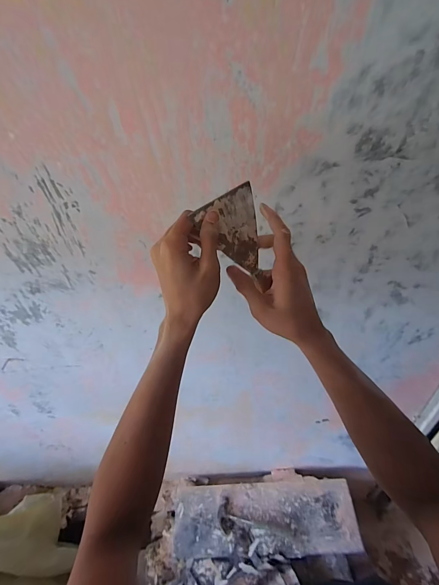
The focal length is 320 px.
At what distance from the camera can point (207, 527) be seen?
1.274 metres

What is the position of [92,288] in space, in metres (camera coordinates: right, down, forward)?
(-0.278, -0.008, 0.688)

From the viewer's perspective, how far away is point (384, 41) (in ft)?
1.345

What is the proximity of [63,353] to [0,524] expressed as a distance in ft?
2.748

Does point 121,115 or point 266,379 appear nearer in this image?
point 121,115

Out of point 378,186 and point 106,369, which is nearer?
point 378,186

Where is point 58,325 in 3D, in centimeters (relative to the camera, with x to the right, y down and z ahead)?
(-39.5, 8.1, 77.5)

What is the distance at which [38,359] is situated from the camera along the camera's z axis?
2.870ft

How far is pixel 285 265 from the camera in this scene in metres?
0.340

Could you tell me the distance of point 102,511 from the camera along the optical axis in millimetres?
322

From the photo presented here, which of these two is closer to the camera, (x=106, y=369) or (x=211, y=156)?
(x=211, y=156)

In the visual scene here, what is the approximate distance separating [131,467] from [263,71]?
0.524 metres

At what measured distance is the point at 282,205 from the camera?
0.564 m

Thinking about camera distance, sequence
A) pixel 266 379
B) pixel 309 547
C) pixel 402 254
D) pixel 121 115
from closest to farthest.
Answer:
pixel 121 115, pixel 402 254, pixel 266 379, pixel 309 547

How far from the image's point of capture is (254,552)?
1193 millimetres

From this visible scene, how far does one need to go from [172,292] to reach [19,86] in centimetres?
37.7

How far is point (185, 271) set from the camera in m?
0.320

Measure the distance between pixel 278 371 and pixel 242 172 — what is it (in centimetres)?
60.6

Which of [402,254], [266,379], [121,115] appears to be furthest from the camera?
[266,379]

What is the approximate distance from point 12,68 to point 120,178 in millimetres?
188

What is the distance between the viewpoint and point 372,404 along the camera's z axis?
14.31 inches

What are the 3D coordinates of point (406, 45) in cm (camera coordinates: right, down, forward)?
(24.4, -32.3, 41.1)

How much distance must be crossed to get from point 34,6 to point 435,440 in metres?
1.454
